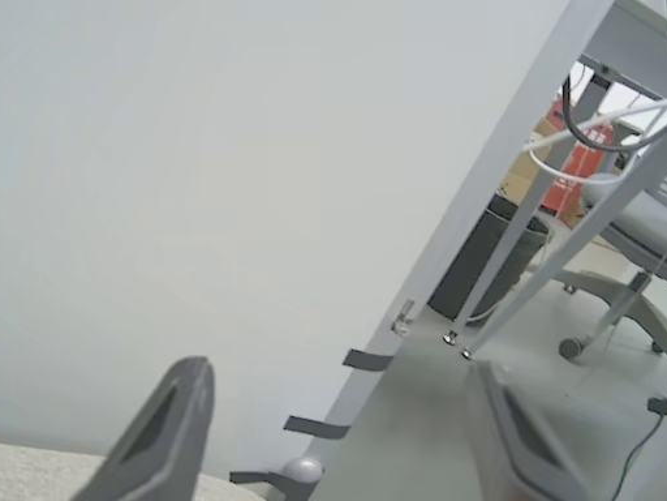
Range to the surface at (457, 108)? 47.5 centimeters.
Can you measure the surface at (431, 136) to the surface at (457, 108)? 2.6 centimeters.
Would the surface at (192, 179) be farther from the viewpoint than the surface at (160, 453)? (yes/no) Yes.
The surface at (262, 105) — depth? 45.1 centimeters.
What depth does the camera see the surface at (16, 414) at? 54.0 centimeters.
Looking at this photo, what's the depth of the surface at (364, 231)? 51.8 centimeters.
What's the camera depth reading for the surface at (431, 136)? 48.3 centimeters.
